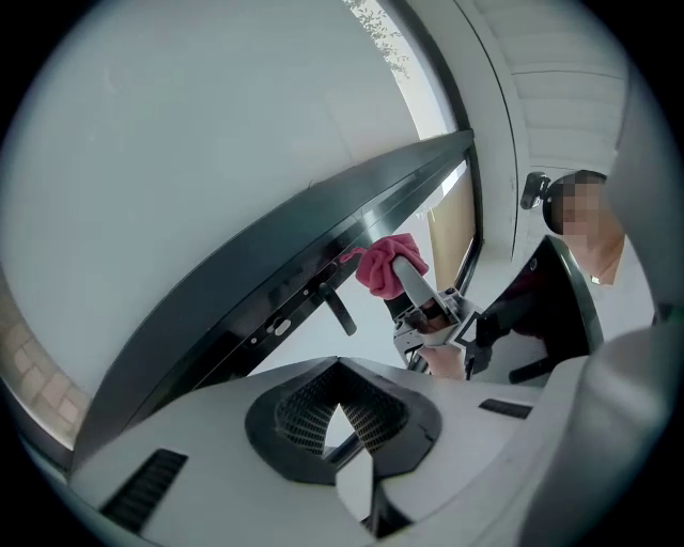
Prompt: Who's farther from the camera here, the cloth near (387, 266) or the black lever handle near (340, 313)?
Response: the black lever handle

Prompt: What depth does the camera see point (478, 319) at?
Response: 18.2 cm

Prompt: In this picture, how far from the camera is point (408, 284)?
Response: 21.4 cm

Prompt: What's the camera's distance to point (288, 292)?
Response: 21.3 cm

